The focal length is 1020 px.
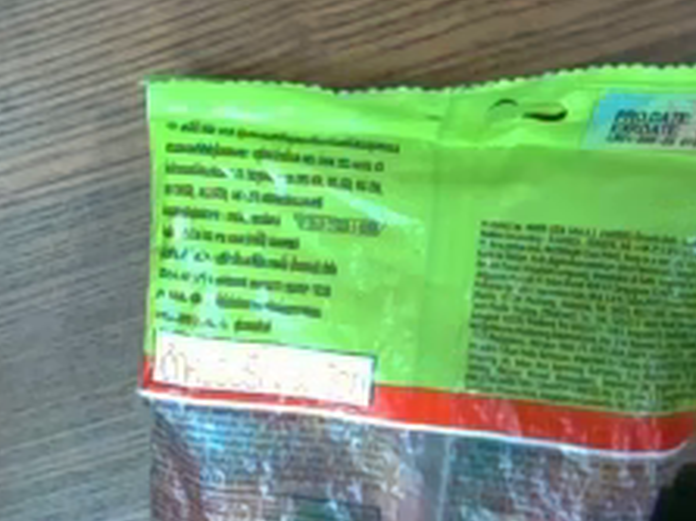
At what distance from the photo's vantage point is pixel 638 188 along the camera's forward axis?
23.0 centimetres

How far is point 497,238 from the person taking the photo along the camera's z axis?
23.0 cm

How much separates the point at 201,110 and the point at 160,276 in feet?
0.129

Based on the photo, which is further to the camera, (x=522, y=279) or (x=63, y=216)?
(x=63, y=216)

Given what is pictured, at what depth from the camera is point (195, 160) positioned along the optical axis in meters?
0.227

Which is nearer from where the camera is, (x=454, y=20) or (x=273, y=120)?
(x=273, y=120)

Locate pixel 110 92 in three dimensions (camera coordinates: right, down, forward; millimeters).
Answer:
(-59, -42, 246)

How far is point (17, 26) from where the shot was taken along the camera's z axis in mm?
241

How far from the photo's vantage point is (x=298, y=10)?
244 mm

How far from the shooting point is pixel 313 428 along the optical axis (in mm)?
236

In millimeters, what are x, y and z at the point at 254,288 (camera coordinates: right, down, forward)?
(-22, 6, 230)

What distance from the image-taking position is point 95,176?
0.821ft

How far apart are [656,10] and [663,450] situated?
0.100 meters

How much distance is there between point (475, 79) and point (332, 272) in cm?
6.1

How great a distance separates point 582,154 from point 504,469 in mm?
71

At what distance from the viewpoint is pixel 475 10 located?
247mm

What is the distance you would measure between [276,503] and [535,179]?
9.4 centimetres

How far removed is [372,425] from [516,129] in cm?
7.3

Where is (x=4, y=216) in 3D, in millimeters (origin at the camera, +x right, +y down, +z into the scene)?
(-88, -11, 251)

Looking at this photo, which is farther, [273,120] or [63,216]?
[63,216]

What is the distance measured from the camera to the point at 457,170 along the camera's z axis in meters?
0.228
